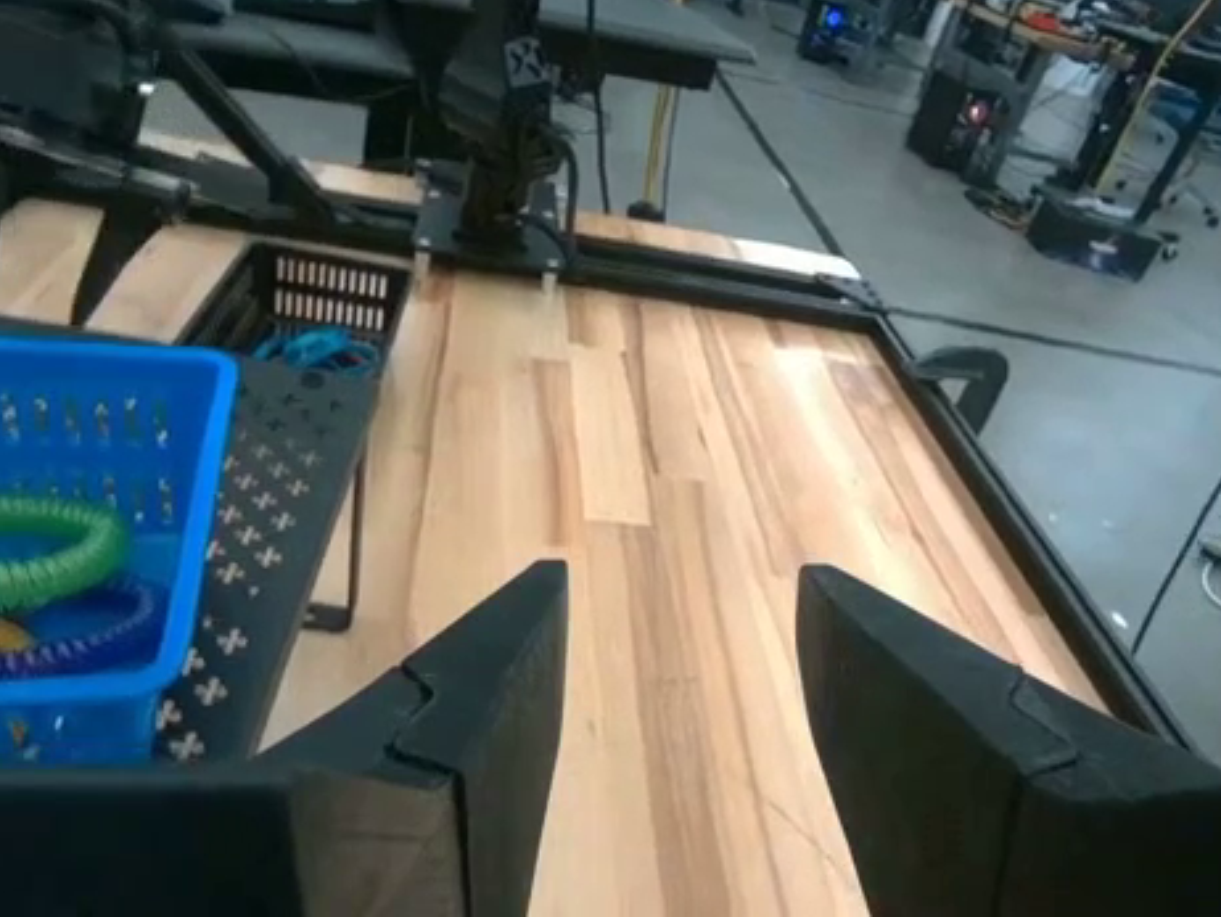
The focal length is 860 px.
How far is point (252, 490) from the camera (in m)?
0.268
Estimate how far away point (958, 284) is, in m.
3.541
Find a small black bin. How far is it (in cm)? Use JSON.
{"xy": [289, 292], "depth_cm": 60.9}
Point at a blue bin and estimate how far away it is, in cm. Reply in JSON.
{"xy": [48, 416], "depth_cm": 22.4}
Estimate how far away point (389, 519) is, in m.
0.474
